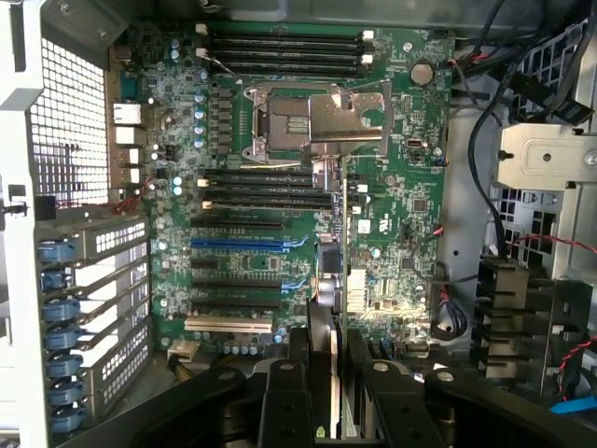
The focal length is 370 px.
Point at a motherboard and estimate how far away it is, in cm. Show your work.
Pixel: (293, 153)
Edge pixels: (141, 185), (441, 195)
Apparent size = √((441 − 141)² + (195 − 185)²) = 300 px
Real size ≈ 28.4 cm
Distance = focal length × real size / apparent size = 370 × 28.4 / 300 = 35.0 cm
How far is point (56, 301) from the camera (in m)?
0.249
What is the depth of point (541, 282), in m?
0.285
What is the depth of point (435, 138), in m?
0.343
